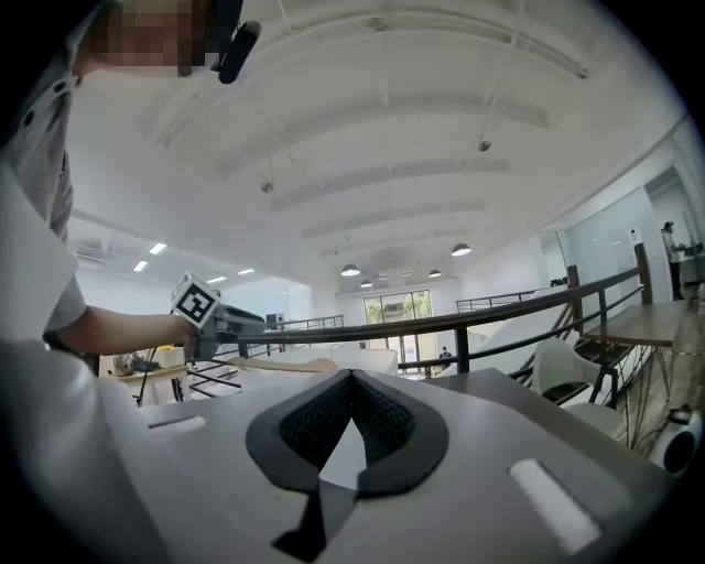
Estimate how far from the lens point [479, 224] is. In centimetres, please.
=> 438.1 cm
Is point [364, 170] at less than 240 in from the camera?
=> yes
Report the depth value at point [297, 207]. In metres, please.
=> 3.750 m
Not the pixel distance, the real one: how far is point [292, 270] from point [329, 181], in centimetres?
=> 266.9 cm
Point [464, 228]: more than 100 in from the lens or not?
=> yes
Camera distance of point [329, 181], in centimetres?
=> 312.0 cm
